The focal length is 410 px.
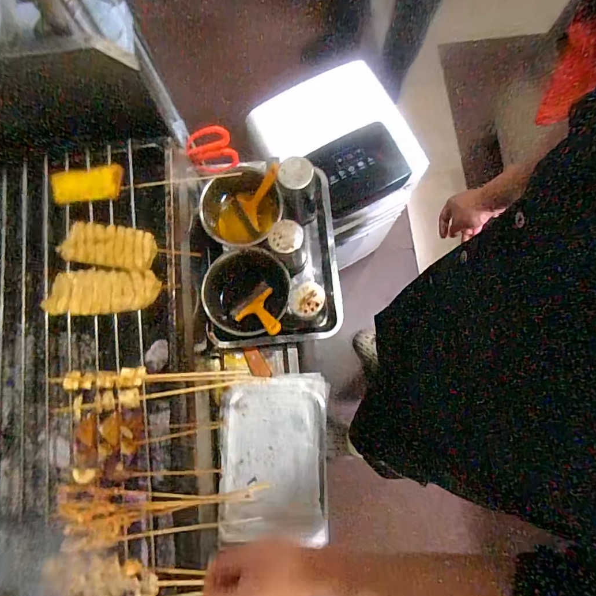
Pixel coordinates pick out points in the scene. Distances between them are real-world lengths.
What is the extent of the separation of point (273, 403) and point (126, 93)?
0.581 meters

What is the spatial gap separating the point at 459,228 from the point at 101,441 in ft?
2.413

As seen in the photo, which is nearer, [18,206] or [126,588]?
[126,588]

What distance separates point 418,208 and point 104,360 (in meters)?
1.541

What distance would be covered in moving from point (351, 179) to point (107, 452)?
2.504 ft

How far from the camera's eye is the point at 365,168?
985 mm

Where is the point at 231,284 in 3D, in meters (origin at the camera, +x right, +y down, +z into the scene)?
(-0.129, -0.027, 0.784)

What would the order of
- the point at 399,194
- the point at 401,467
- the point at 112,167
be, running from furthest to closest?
the point at 399,194 → the point at 401,467 → the point at 112,167

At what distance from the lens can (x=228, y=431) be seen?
0.768m

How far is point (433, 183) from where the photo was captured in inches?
71.34

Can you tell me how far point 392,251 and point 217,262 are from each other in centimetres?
109.0

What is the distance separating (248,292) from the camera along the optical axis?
0.797m

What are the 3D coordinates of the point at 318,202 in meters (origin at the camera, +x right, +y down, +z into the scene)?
(0.043, -0.200, 0.855)

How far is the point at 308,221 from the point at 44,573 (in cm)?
72.7

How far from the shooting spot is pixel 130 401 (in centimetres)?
59.1

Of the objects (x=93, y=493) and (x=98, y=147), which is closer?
(x=93, y=493)

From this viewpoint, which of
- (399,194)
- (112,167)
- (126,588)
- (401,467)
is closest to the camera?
(126,588)

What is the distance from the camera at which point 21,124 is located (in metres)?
0.624

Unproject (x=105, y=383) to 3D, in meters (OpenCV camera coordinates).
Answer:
(-0.280, 0.125, 0.587)

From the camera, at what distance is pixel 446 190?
1.834 metres

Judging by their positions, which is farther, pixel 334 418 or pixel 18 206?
pixel 334 418

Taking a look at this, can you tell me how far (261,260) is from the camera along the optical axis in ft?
2.527

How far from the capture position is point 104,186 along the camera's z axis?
0.648m
